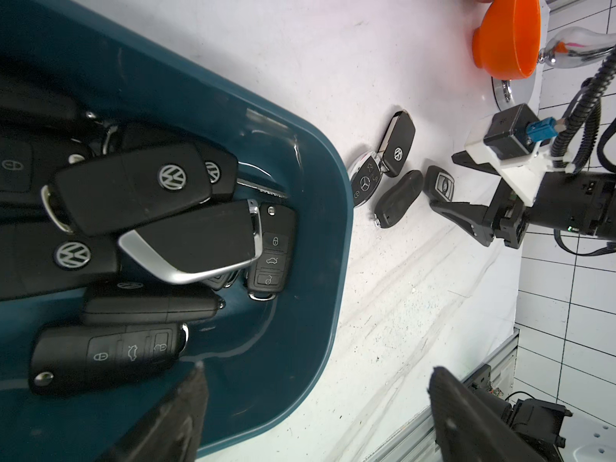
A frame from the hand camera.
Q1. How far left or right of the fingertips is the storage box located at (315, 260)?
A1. Right 0.2cm

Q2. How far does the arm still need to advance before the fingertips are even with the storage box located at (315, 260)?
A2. Approx. 10.6cm

